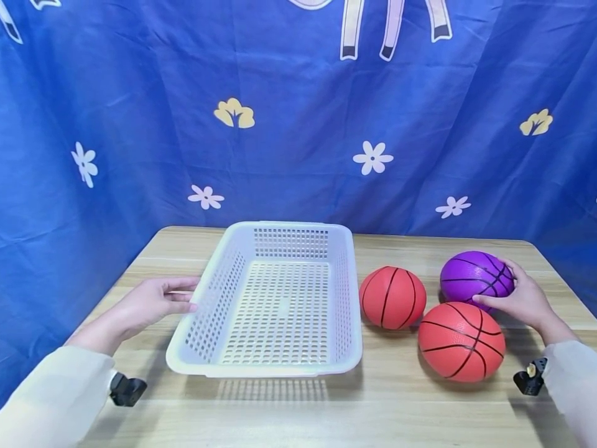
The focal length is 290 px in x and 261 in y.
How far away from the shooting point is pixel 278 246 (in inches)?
26.72

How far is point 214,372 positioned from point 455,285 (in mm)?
436

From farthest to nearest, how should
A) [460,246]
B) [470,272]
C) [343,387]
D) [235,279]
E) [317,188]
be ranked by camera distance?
1. [460,246]
2. [317,188]
3. [235,279]
4. [470,272]
5. [343,387]

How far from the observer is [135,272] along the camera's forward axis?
2.248ft

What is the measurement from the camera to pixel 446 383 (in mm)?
457

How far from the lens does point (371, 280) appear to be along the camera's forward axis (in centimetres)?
51.7

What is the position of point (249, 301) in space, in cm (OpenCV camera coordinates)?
(-9.4, 16.9, 59.7)

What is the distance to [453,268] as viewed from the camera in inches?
21.21

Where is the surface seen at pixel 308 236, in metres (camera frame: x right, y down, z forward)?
(0.023, 0.032, 0.665)

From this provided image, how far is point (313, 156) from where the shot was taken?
629 mm

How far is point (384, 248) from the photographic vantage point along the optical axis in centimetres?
73.6

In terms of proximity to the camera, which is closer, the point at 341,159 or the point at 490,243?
the point at 341,159

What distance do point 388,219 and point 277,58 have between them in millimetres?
467

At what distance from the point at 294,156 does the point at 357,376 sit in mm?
474

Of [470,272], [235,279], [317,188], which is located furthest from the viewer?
[317,188]

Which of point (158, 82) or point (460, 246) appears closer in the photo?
point (158, 82)

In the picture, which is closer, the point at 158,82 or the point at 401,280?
the point at 401,280

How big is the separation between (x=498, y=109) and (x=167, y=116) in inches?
25.00

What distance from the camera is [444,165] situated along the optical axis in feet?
1.99

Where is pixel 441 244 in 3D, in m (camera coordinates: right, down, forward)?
(0.392, 0.062, 0.757)

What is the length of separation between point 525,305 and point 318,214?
1.556 ft

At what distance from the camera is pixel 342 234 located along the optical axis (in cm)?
62.8

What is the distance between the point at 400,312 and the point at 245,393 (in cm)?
27.9
